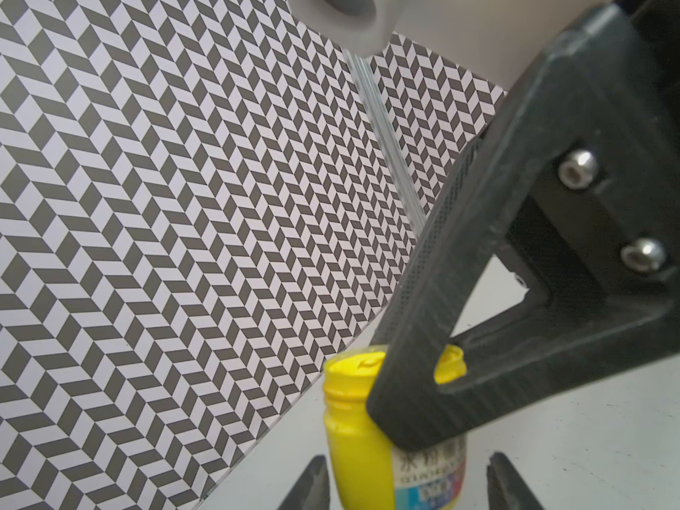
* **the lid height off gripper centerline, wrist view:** 2.8 centimetres up
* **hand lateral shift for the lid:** 1.0 centimetres left
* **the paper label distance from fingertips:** 1.5 centimetres
